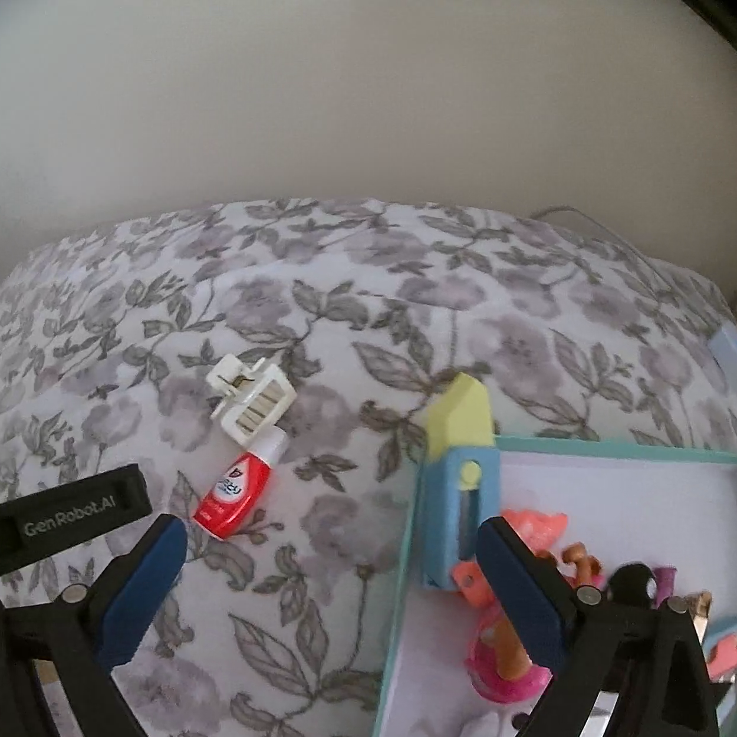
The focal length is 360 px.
Sweeping the pink doll closer to the white hair clip: fingers go on which side of the pink doll, right or left, in the camera view? right
If this photo were mirrored horizontally, which would appear on the left, the pink doll or the white hair clip? the pink doll
If the picture were mirrored top-to-bottom, would the pink doll then sit nearer the bottom edge than the white hair clip? no
Which of the white hair clip or the pink doll survives longer if the picture is cropped downward from its top? the pink doll
Advising a photographer using on-camera flash on two matching objects: which risks being underexposed, the white hair clip or the pink doll? the white hair clip
